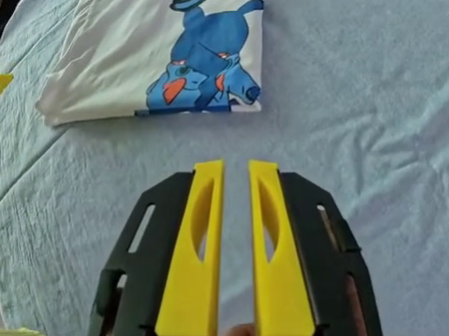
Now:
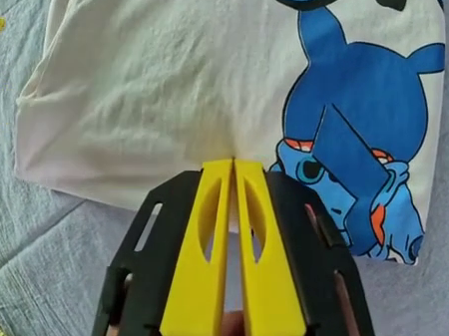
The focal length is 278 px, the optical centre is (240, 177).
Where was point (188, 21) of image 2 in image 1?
[131, 29]
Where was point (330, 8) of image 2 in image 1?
[200, 6]
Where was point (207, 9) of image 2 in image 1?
[140, 23]
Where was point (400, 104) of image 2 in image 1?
[233, 30]
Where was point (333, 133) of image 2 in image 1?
[196, 54]
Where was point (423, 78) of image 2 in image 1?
[246, 16]
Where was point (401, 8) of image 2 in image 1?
out of view
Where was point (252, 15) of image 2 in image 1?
[161, 20]
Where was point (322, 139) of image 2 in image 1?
[190, 58]
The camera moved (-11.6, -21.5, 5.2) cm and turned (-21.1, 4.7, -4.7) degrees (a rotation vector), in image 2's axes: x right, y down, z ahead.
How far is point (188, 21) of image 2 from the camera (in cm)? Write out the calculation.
Same point in image 1: (131, 29)
Lens distortion: too large to triangulate
Depth by eye ≈ 17.7 cm
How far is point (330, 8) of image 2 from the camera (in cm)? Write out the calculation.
Same point in image 1: (200, 6)
Lens distortion: too large to triangulate
Depth by eye ≈ 16.6 cm
